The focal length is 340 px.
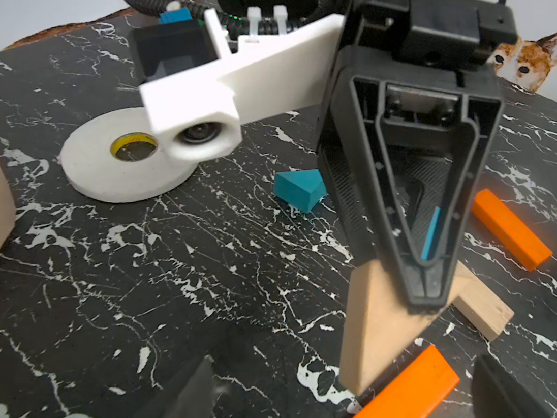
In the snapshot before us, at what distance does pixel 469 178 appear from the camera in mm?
114

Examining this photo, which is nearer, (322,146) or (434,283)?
(434,283)

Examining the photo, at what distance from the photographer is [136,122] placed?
0.387 m

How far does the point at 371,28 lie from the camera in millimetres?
110

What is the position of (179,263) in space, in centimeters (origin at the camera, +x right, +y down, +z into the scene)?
(-7.6, 4.0, 30.3)

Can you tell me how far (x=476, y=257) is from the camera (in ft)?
1.012

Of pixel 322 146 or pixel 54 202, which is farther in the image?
pixel 54 202

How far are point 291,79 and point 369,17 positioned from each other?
0.043 metres

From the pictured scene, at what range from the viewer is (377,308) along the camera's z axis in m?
0.113

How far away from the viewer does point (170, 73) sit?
131 millimetres

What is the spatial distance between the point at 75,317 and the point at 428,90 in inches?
10.79

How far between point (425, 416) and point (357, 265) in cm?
15.0

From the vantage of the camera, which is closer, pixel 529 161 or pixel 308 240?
pixel 308 240

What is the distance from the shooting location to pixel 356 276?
0.426ft

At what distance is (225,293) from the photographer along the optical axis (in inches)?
11.32

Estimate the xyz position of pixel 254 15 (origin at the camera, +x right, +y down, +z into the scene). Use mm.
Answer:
(-10, -84, 157)

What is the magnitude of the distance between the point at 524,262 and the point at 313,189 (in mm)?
217
